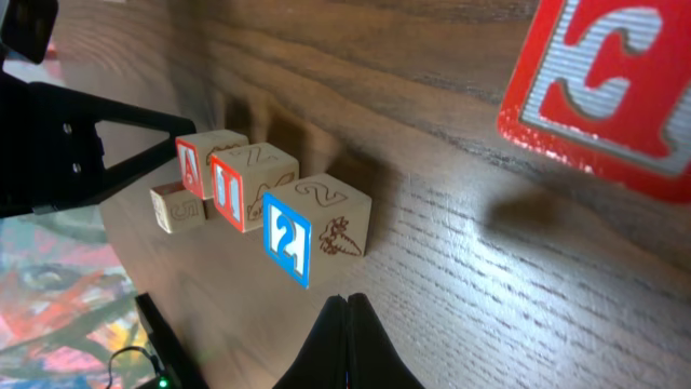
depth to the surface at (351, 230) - 13.3 cm
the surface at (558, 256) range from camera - 9.0 cm
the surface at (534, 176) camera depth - 8.9 cm
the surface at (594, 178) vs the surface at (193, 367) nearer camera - the surface at (594, 178)
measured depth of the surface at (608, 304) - 8.4 cm
